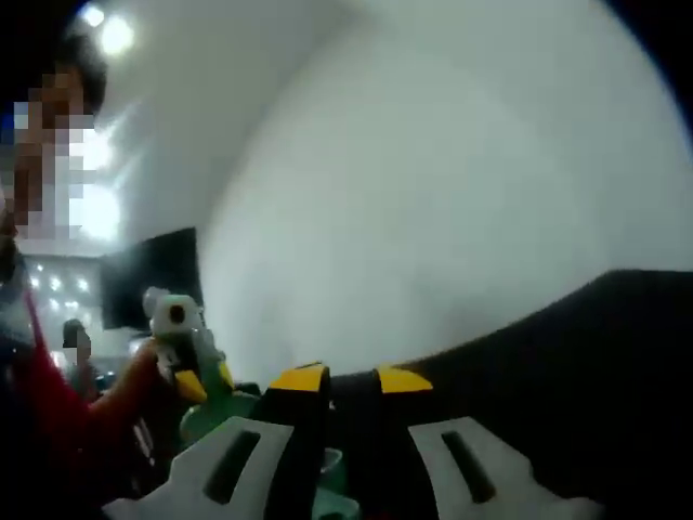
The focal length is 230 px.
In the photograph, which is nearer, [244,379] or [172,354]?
[172,354]

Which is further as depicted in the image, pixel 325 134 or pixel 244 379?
pixel 244 379

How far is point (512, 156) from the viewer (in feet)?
1.43

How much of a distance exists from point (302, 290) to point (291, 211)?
1.204 feet

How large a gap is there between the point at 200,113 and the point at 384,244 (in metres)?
1.35

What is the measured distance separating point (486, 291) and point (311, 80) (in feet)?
4.24

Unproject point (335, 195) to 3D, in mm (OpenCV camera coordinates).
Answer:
(-56, -247, 845)

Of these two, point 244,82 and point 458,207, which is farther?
point 244,82

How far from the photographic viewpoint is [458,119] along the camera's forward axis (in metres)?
0.52

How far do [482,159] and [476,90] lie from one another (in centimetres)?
24.5

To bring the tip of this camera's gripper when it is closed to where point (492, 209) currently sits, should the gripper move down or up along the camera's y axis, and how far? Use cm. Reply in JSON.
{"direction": "up", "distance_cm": 18.5}

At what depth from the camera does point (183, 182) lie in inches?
51.58

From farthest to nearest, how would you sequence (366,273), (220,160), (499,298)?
(220,160), (366,273), (499,298)

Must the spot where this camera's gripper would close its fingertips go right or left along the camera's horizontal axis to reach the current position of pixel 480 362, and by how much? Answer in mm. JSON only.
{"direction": "right", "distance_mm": 222}

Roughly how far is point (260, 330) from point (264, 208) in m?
0.71

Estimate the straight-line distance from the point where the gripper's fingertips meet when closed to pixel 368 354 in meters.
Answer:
0.68

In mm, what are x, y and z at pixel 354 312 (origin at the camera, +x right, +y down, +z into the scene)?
(16, 180, 787)

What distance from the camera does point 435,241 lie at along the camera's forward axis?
1.962 feet

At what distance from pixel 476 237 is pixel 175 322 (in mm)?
638

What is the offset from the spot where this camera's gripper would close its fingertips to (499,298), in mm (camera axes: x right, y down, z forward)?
(362, 39, 353)

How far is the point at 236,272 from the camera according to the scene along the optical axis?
1460 millimetres

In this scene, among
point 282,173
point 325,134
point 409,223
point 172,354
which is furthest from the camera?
point 282,173

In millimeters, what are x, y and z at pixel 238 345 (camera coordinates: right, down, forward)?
(-841, 637, 1509)

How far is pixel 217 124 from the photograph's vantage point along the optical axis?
1.10m

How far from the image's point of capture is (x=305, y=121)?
3.203 ft

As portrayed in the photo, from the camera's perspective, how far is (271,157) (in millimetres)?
1174

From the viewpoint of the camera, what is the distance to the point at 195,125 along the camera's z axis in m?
1.00
